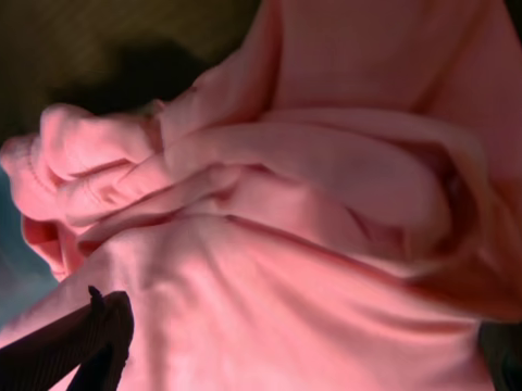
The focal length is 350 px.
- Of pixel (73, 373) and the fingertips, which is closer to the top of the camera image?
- The fingertips are closer to the top edge than pixel (73, 373).
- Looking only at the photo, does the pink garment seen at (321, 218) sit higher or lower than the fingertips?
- The pink garment seen at (321, 218) is higher in the photo.
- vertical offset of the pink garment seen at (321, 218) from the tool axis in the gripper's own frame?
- Shift 2.7 cm up.
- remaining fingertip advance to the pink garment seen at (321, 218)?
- Estimated 1.0 cm.
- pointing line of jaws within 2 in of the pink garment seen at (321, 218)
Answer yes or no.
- yes
